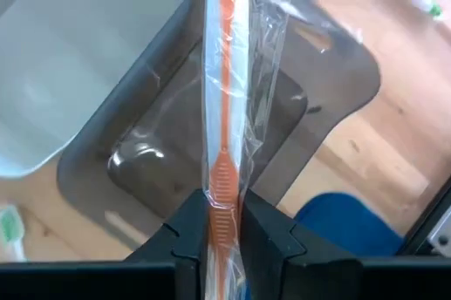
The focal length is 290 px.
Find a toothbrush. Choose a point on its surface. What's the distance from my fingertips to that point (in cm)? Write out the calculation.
Where the fingertips would meet: pixel (228, 203), depth ≈ 10.9 cm
Toothbrush: pixel (11, 225), depth ≈ 24.4 cm
Ahead = object depth − fingertip depth = 24.4 − 10.9 = 13.5 cm
Right of the fingertips ≈ -17.4 cm
Down from the fingertips ≈ 4.2 cm
Total distance = √(ahead² + right² + down²) = √(13.5² + (-17.4)² + 4.2²) = 22.4 cm
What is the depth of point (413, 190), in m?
0.280
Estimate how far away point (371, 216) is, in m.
0.275
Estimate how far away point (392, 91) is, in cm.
27.8
